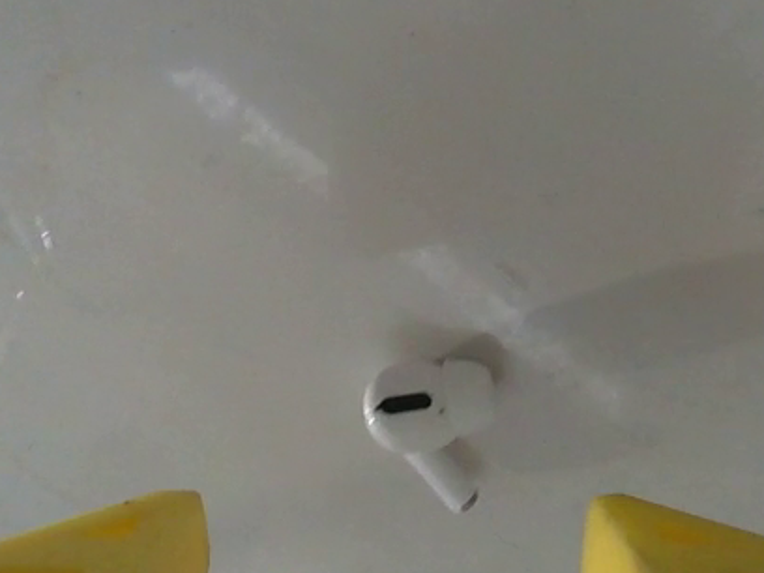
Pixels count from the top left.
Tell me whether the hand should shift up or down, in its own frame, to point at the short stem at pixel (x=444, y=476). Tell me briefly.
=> You'd move down.
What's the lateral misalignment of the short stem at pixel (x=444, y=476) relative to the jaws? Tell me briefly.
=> 10 mm to the right, approximately.
